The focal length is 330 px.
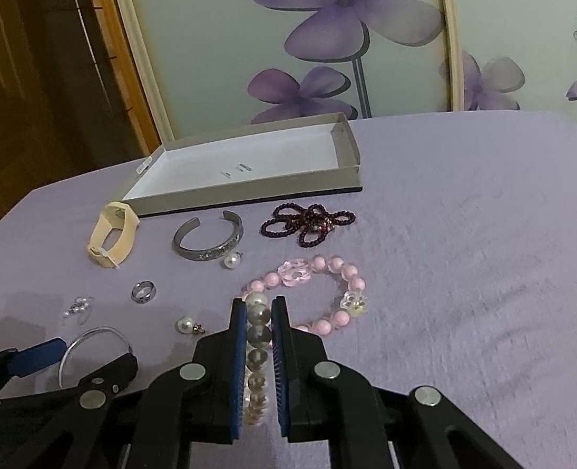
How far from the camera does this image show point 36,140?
4.142ft

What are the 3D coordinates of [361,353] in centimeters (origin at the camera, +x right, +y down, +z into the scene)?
(4.3, 6.9, 17.7)

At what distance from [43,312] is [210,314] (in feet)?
0.60

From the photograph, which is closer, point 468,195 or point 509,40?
point 468,195

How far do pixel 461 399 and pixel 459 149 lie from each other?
1.050 ft

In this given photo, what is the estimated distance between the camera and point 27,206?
0.50m

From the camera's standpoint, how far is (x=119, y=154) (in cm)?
222.5

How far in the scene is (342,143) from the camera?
40.7 centimetres

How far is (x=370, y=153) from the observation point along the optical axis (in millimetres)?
388

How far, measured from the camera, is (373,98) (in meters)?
0.78

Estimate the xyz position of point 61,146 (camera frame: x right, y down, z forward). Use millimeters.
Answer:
(-1295, -504, 1484)

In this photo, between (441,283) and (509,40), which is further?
(509,40)

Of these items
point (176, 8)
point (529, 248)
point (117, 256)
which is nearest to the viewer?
point (529, 248)

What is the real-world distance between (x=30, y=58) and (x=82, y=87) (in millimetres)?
569

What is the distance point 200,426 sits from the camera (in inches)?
2.44

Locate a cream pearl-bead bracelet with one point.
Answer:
(258, 353)

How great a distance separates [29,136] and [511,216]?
1.86 m

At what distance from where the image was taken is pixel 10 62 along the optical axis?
3.290 ft
